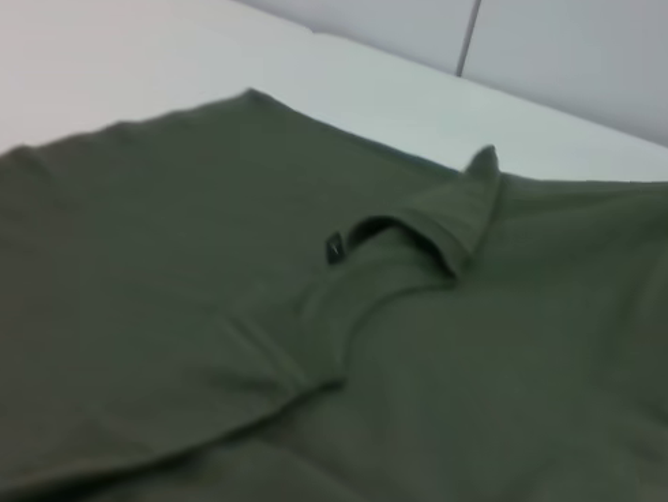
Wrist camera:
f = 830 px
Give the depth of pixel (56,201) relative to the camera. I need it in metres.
0.475 m
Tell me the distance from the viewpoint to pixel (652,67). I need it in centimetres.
84.2 cm
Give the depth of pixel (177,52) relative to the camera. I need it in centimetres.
79.8 cm
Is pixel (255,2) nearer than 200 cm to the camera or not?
Yes
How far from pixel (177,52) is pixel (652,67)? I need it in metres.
0.475 m
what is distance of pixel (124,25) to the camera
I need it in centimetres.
84.0 cm
